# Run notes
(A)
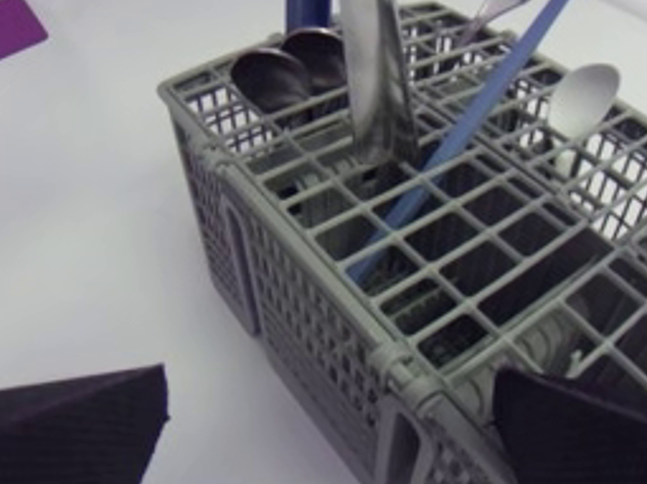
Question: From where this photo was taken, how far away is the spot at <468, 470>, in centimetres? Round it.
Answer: 13

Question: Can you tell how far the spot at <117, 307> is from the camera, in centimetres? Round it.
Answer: 29

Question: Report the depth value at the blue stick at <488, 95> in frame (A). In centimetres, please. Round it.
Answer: 16

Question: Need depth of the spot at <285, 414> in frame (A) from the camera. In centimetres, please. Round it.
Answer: 25

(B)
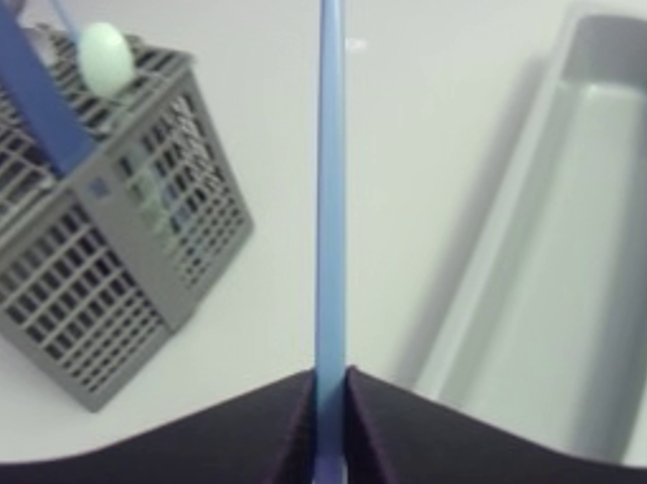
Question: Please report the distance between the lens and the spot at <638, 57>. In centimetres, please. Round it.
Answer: 32

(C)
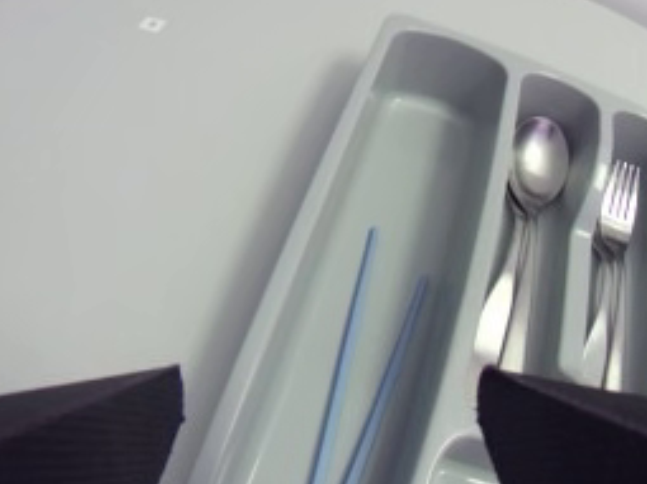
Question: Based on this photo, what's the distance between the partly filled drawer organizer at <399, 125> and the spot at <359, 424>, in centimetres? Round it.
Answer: 20

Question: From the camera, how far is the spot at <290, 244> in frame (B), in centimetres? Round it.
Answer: 32

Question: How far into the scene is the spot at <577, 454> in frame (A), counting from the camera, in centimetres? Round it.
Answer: 7

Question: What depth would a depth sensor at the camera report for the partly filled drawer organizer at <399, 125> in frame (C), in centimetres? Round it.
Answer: 37

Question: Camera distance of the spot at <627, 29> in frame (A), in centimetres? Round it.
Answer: 53

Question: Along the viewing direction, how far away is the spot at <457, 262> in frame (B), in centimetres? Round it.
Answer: 29

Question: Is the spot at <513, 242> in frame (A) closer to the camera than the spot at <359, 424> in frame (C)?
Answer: Yes.

